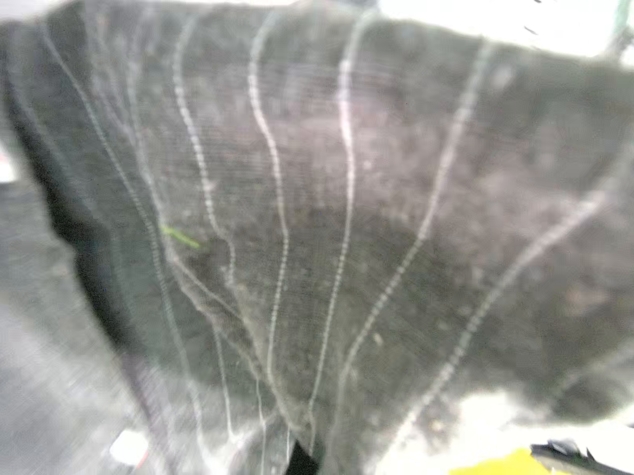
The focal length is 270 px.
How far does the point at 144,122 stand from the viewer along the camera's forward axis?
0.210ft

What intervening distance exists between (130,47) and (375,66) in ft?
0.179

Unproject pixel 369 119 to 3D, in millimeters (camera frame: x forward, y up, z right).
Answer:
(50, 21, 10)

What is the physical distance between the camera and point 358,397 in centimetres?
7.3

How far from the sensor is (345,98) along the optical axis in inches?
1.96

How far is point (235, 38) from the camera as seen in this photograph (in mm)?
54

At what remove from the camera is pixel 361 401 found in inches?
2.84

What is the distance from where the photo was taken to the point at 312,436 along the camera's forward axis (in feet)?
0.230

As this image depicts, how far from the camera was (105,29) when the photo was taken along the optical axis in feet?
0.210

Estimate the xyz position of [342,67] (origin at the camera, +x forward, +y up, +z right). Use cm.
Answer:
(4.8, 2.9, 0.5)

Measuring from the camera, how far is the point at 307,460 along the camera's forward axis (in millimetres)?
62

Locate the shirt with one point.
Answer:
[329,206]
